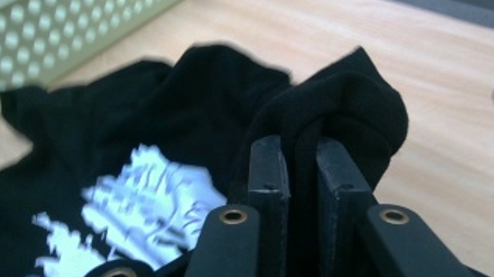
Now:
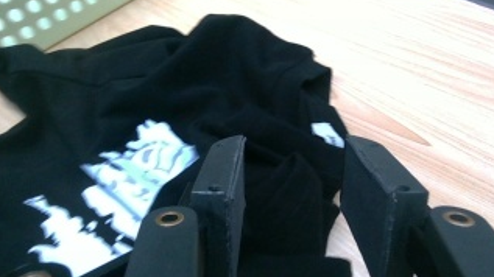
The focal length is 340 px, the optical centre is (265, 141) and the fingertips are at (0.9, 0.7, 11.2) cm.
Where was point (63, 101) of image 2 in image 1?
[65, 131]
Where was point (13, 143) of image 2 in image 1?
[22, 169]
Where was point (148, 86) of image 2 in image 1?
[140, 114]
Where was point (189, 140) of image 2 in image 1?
[176, 161]
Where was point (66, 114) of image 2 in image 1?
[68, 142]
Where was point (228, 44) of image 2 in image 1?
[210, 72]
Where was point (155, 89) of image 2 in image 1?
[145, 117]
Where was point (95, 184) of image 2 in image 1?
[92, 202]
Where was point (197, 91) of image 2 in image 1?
[183, 116]
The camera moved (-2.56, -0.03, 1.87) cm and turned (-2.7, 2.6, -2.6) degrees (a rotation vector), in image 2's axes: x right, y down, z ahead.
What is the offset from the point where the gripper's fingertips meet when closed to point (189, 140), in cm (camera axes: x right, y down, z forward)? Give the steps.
Same point in image 1: (176, 161)
Lens distortion: small
Corrected for the turn = (176, 161) rotated by (2.7, -2.6, 2.6) degrees = (159, 141)
Shift in x = 159 - 189 = -30 px
Pixels from centre = 159 - 265 = -106 px
Depth = (focal length * move right - pixels from centre * move ahead) / shift = (340 * (-2.56) - (-106) * 1.87) / (-30) = (-870.4 - (-198.22)) / (-30) = -672.18 / (-30) = 22.4 cm
Right of the camera = (x - centre x) * depth / focal length = (189 - 265) * 22.4 / 340 = -5.0 cm
Down from the camera = (y - centre y) * depth / focal length = (140 - 141) * 22.4 / 340 = -0.1 cm
From the fingertips = (right, down, depth) - fingertips = (-5.0, -0.1, 22.4) - (0.9, 0.7, 11.2) = (-5.9, -0.8, 11.2) cm
Would the fingertips close on that exact spot? no
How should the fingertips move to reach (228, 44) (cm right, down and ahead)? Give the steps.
Same point in image 1: (210, 72)
Lens distortion: small
Corrected for the turn = (210, 72) rotated by (2.7, -2.6, 2.6) degrees = (197, 52)
Shift in x = 197 - 228 = -31 px
Pixels from centre = 197 - 265 = -68 px
Depth = (focal length * move right - pixels from centre * move ahead) / shift = (340 * (-2.56) - (-68) * 1.87) / (-31) = (-870.4 - (-127.16)) / (-31) = -743.24 / (-31) = 24.0 cm
Right of the camera = (x - centre x) * depth / focal length = (228 - 265) * 24.0 / 340 = -2.6 cm
Down from the camera = (y - centre y) * depth / focal length = (44 - 141) * 24.0 / 340 = -6.8 cm
From the fingertips = (right, down, depth) - fingertips = (-2.6, -6.8, 24.0) - (0.9, 0.7, 11.2) = (-3.5, -7.5, 12.8) cm
Would the fingertips close on that exact spot? no
